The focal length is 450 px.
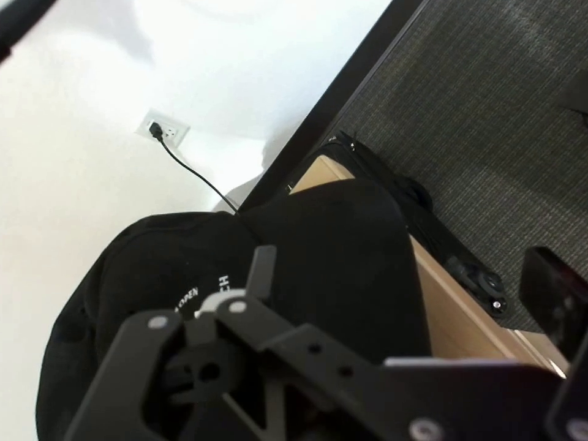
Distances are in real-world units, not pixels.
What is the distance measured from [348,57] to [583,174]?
65.8 centimetres

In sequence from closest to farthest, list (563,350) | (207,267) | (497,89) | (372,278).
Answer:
(563,350) → (372,278) → (207,267) → (497,89)

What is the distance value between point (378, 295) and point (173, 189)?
1.119 metres

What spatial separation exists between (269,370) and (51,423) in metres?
0.218

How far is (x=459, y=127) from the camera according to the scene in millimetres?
1059

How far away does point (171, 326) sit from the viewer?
108 millimetres

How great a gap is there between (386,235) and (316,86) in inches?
43.76

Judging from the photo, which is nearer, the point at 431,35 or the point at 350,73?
the point at 431,35

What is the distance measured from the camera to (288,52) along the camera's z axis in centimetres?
111.8

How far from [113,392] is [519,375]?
81mm

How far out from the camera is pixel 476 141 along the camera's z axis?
1026mm

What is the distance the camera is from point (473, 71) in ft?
3.495

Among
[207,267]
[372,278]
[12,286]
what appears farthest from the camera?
[12,286]

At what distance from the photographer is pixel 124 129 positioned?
1050 millimetres

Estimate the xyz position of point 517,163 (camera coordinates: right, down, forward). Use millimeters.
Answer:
(486, -124, 950)

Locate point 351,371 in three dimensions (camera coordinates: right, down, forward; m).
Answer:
(0.011, 0.029, 0.085)

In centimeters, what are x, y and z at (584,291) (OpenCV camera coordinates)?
(8.2, 2.0, 12.3)

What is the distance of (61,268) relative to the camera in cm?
121.7

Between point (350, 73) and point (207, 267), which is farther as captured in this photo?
point (350, 73)

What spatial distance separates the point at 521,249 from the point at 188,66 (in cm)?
82.4

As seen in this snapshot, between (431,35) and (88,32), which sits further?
(431,35)

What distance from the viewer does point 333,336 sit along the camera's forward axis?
0.170 metres

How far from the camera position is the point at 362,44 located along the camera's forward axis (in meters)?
1.205
